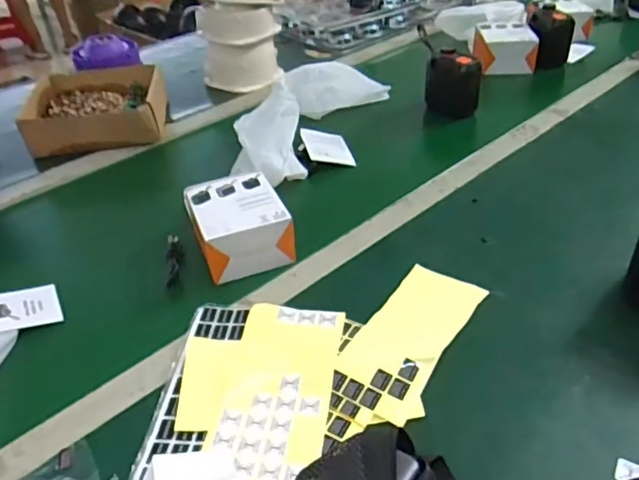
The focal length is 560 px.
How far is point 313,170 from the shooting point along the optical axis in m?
0.815

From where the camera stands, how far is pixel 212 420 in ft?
1.541

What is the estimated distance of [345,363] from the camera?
510 mm

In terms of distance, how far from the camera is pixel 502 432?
0.454 metres

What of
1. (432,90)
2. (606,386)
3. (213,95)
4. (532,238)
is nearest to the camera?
(606,386)

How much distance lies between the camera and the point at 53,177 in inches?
33.54

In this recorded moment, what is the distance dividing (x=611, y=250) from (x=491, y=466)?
0.325m

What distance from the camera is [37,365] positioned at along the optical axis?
21.68 inches

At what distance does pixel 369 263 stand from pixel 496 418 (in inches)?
8.87

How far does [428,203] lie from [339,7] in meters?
0.778

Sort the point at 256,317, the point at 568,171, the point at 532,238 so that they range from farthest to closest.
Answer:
the point at 568,171 > the point at 532,238 > the point at 256,317

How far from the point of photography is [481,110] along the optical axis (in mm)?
1077

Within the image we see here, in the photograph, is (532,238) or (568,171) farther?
(568,171)

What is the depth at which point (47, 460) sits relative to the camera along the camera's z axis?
458 mm

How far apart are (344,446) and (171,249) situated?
0.358 m

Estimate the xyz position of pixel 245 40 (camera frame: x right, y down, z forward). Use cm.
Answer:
(-13.1, -35.4, 99.4)

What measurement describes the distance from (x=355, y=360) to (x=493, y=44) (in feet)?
2.516

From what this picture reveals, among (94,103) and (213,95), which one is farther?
(213,95)

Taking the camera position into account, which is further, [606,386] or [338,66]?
[338,66]

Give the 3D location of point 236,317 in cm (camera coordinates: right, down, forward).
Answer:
(-8.4, 7.8, 56.8)

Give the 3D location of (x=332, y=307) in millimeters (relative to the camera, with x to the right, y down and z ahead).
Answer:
(14, 70, 577)

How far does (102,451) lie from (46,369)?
0.433 feet

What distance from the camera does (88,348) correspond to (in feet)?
1.884
